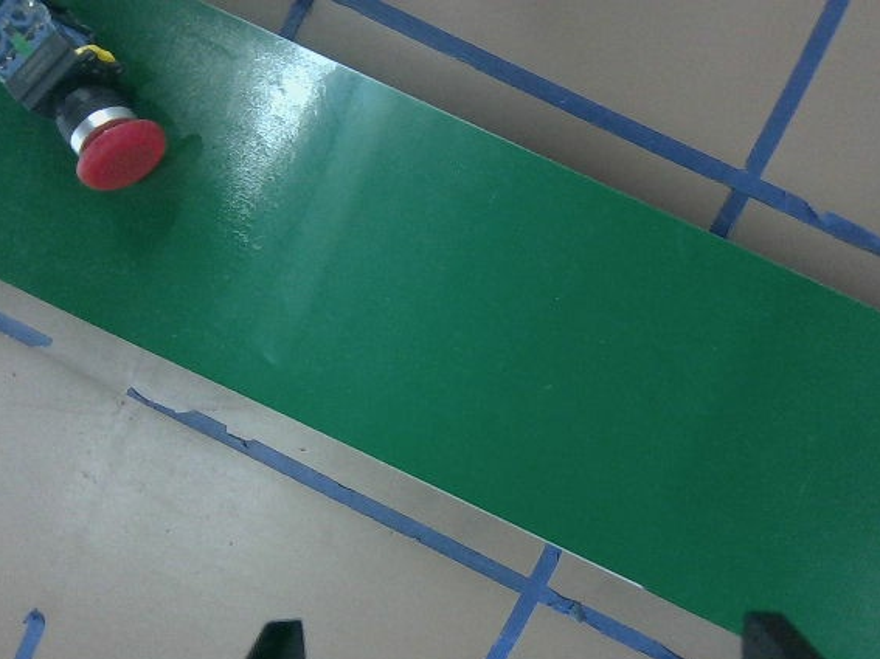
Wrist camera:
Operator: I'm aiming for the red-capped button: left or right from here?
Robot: The red-capped button is positioned to the gripper's left.
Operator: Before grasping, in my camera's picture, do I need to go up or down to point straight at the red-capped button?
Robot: To face the red-capped button head-on, the arm should shift in its camera frame up.
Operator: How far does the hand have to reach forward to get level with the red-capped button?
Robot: Moving straight along its axis, the tool tip reaches the level of the red-capped button after 15.3 cm.
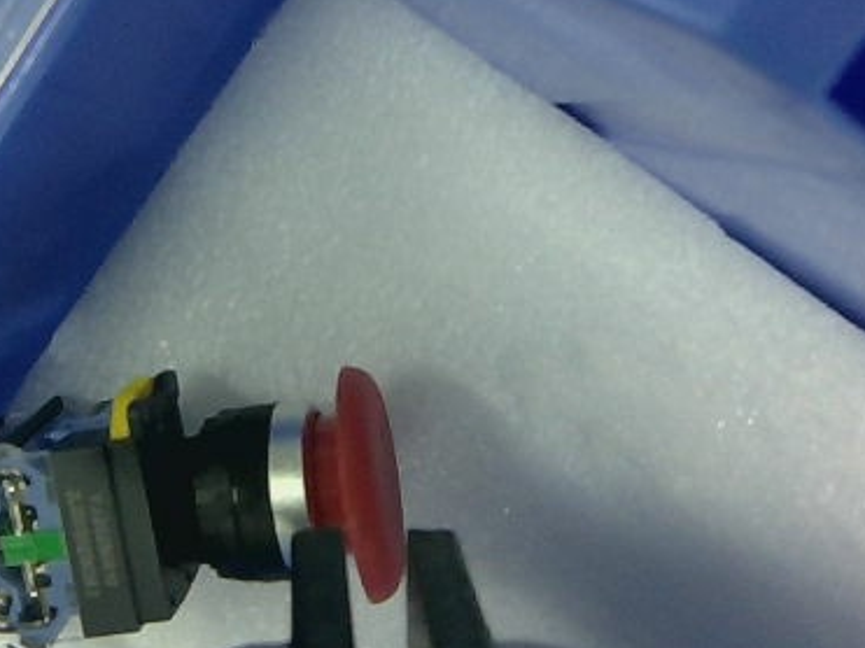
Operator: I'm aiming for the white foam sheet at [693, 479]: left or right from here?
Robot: The white foam sheet is positioned to the gripper's right.
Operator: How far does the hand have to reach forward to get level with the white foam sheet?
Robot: Moving straight along its axis, the tool tip reaches the level of the white foam sheet after 4.0 cm.
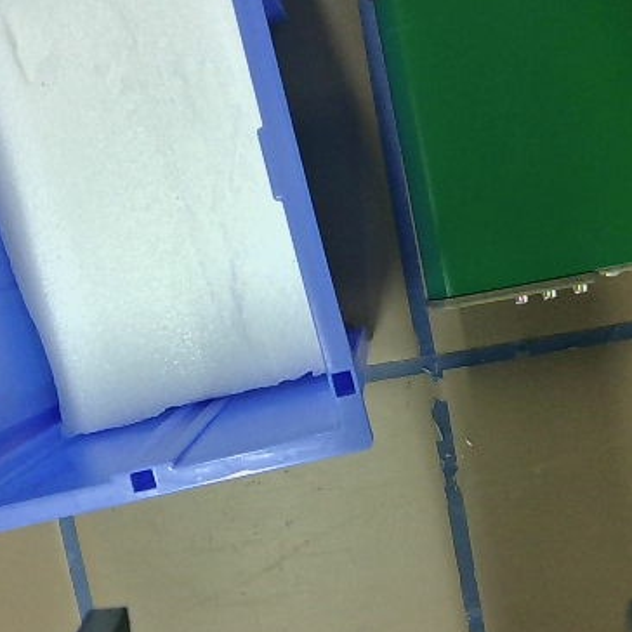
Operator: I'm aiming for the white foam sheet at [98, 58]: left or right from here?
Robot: The white foam sheet is positioned to the gripper's left.
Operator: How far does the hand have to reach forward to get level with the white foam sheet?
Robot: Moving straight along its axis, the tool tip reaches the level of the white foam sheet after 29.1 cm.
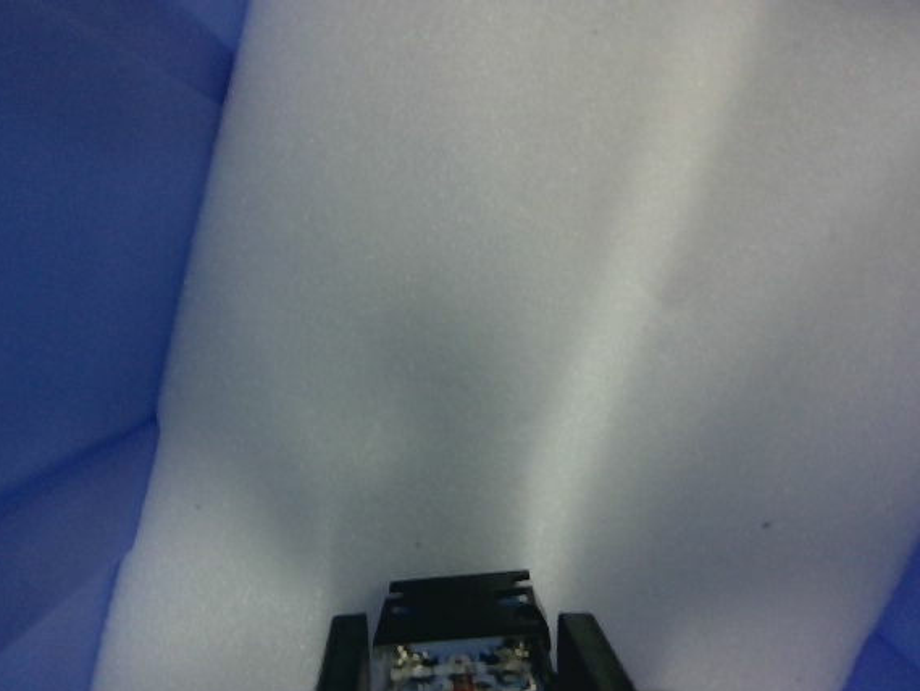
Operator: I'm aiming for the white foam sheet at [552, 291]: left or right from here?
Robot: The white foam sheet is positioned to the gripper's right.
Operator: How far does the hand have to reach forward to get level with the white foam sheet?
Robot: Moving straight along its axis, the tool tip reaches the level of the white foam sheet after 1.6 cm.
